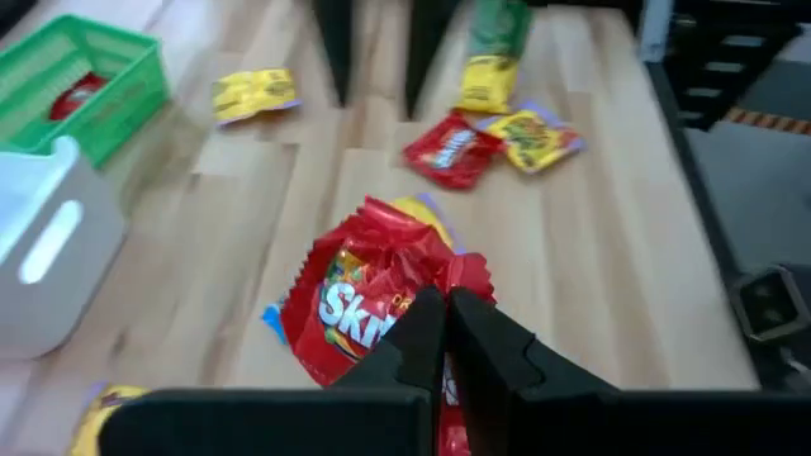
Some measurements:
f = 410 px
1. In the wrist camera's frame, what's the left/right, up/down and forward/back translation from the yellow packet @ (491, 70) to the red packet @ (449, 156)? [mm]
49 mm left / 100 mm down / 56 mm back
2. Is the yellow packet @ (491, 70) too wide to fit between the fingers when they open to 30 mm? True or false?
True
